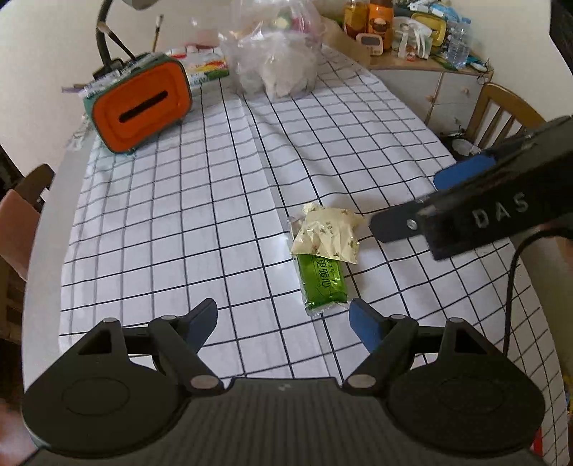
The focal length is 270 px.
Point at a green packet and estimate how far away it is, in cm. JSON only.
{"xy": [325, 283], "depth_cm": 27.9}
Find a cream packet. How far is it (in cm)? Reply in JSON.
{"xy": [328, 233], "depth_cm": 26.6}
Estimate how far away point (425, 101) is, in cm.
70.2
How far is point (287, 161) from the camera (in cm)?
40.1
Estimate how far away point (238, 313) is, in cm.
28.5
